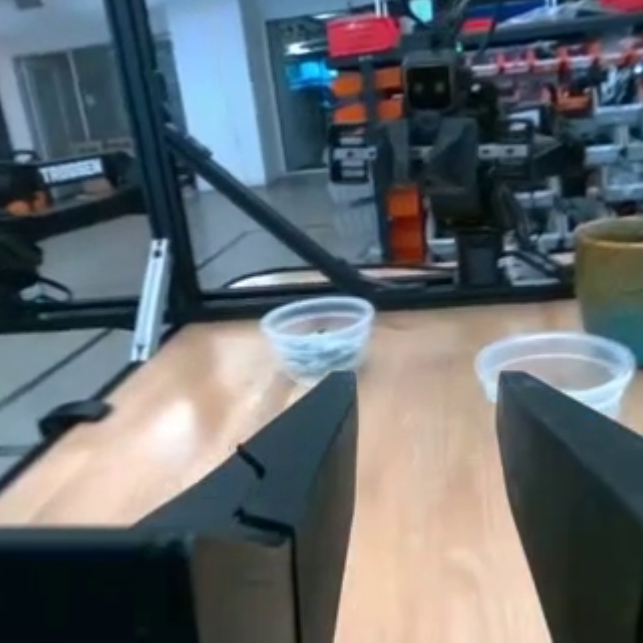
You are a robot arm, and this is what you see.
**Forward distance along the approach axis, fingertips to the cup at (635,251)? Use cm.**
37.0 cm

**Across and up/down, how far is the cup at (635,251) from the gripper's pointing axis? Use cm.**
right by 19.5 cm, down by 9.0 cm

